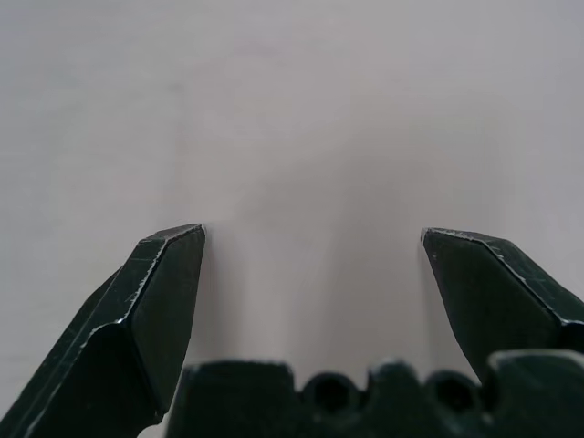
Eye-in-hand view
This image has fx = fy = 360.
Estimate the camera's range to the spot at pixel (273,67). [mm] Answer: ~118 millimetres
Estimate the camera's range to the spot at pixel (349,264). [mm] Answer: ~107 millimetres
Estimate the camera's range to the spot at pixel (90,348). [mm] Answer: ~55 millimetres
Estimate the camera's range to the spot at pixel (257,314). [mm] Answer: ~103 millimetres
Estimate the camera's range to the spot at pixel (168,151). [mm] Answer: ~111 millimetres
